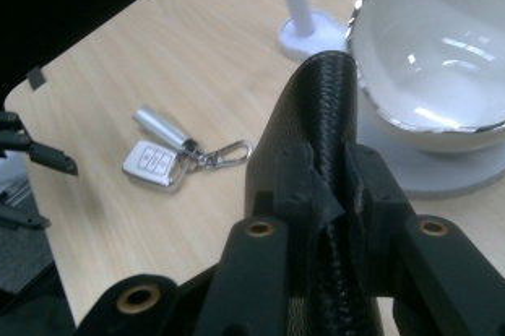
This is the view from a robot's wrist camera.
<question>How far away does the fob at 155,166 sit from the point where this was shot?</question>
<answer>320 mm.</answer>
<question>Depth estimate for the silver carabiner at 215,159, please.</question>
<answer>324 mm.</answer>
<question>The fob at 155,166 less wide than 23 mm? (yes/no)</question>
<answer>No.</answer>
